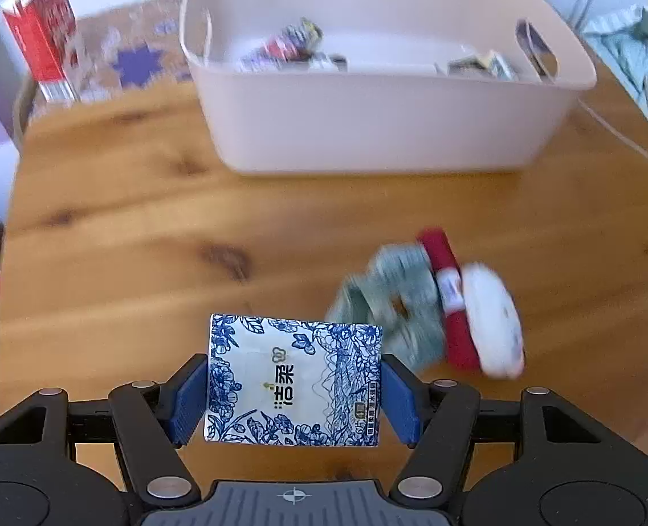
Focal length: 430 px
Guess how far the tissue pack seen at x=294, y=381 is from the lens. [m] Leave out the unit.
0.125
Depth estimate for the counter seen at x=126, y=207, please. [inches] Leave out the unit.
11.1
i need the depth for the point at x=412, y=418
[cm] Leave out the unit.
9.8
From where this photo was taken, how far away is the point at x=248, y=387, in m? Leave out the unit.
0.122
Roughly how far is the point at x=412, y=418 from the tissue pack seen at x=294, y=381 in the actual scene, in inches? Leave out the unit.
1.6
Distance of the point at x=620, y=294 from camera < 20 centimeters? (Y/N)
N
